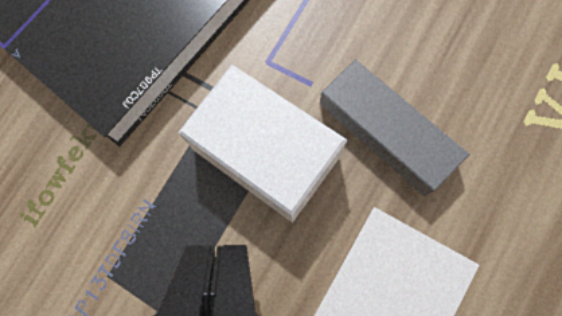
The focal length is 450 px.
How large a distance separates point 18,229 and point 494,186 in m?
0.184

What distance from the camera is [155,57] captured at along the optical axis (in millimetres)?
170

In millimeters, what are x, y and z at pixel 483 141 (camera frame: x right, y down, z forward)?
(74, -6, 174)

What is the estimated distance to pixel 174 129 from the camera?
0.179 m

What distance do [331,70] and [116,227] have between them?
106 millimetres

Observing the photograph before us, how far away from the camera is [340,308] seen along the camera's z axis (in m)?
0.161

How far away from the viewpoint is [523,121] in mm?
175

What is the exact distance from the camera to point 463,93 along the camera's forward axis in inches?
7.03

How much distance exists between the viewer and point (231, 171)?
0.148 metres

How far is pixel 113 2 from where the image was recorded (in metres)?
0.176

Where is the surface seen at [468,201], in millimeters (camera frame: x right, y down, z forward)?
(67, 16, 169)

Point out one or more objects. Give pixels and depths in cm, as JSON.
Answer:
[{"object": "block", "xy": [262, 141], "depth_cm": 14.9}]

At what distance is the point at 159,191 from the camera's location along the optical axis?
173 mm
